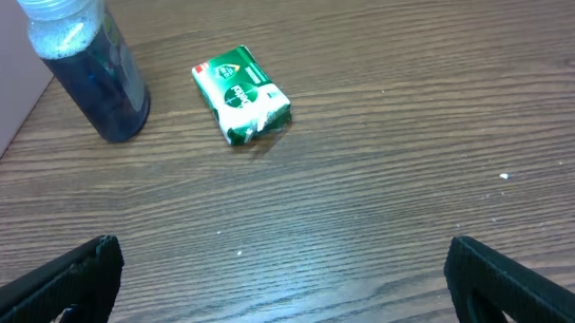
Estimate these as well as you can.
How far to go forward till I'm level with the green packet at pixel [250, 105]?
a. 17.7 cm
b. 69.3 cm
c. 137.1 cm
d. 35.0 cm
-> a
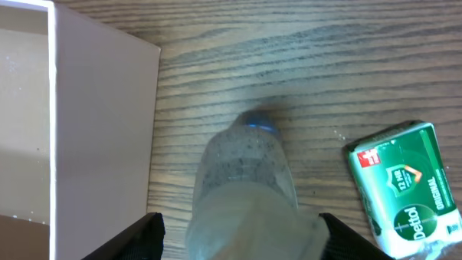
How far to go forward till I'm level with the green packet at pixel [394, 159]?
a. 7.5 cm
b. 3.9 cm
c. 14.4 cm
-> a
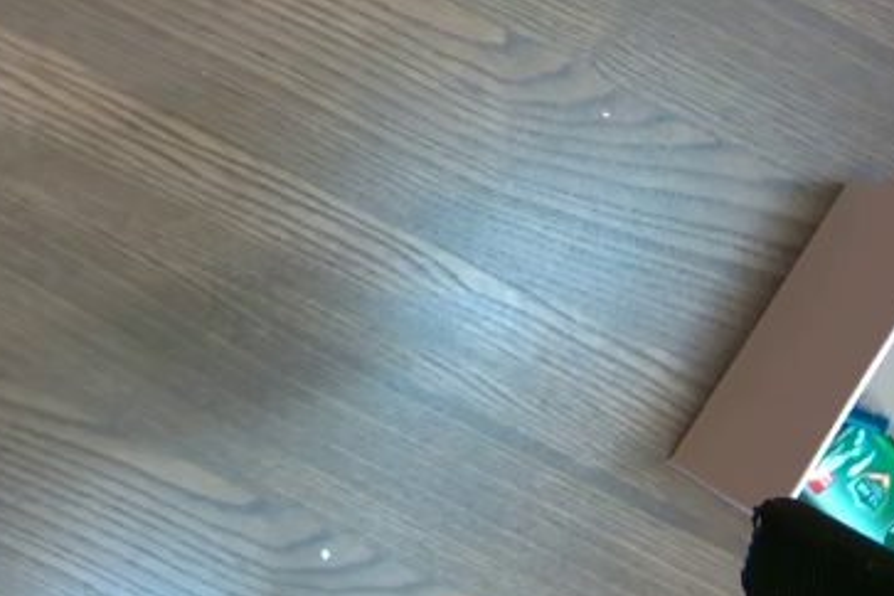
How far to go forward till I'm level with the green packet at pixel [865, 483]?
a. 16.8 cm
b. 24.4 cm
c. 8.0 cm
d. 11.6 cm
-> b
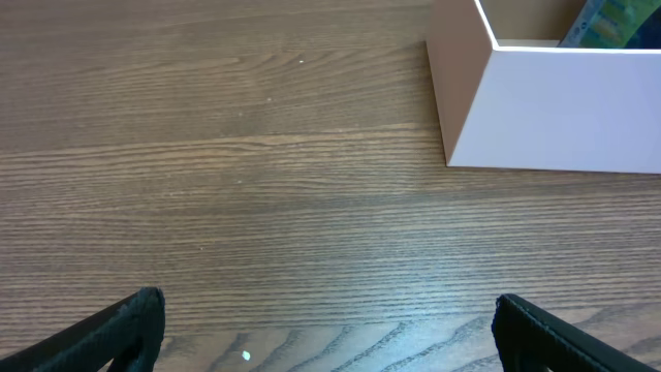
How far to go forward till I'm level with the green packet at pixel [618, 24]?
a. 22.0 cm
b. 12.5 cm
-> a
